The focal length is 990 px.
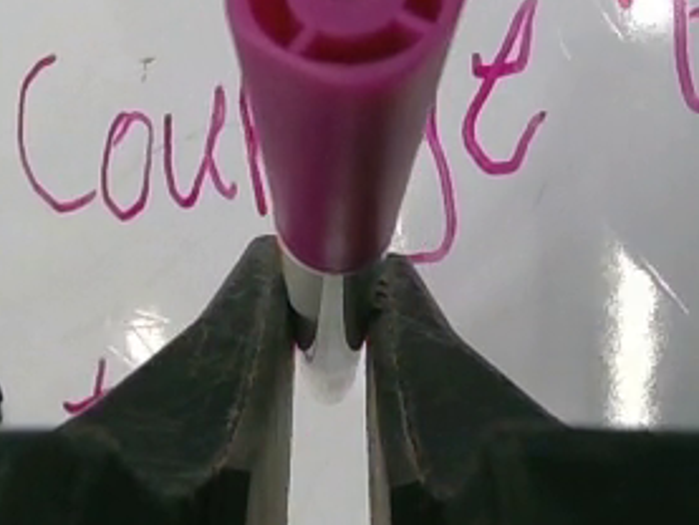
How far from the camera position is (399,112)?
0.209 feet

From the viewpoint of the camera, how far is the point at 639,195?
0.202 m

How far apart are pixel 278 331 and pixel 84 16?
7.22 inches

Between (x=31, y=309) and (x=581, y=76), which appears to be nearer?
(x=581, y=76)

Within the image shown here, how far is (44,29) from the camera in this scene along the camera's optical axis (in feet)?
0.893

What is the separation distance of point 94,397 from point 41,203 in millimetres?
59

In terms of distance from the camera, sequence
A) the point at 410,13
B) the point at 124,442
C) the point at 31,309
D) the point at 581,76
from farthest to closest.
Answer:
the point at 31,309 → the point at 581,76 → the point at 124,442 → the point at 410,13

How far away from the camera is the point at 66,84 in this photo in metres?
0.273

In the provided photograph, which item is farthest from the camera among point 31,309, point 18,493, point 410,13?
point 31,309

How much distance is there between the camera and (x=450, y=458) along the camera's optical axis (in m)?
0.075

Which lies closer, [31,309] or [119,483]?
[119,483]

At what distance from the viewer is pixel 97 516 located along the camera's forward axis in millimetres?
42

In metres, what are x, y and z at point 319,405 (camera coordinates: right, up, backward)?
(-0.008, -0.035, -0.255)

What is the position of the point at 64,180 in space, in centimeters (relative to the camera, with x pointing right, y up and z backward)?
(-8.1, 2.4, -28.1)

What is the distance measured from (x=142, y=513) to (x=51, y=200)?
254 millimetres

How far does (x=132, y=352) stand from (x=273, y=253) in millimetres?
157

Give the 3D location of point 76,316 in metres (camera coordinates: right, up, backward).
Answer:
(-0.079, -0.015, -0.291)

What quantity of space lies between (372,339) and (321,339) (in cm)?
1.9

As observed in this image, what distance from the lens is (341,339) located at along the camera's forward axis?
0.410ft

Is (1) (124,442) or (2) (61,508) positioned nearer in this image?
(2) (61,508)

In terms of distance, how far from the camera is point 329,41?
2.24 inches

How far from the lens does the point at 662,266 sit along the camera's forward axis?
203mm
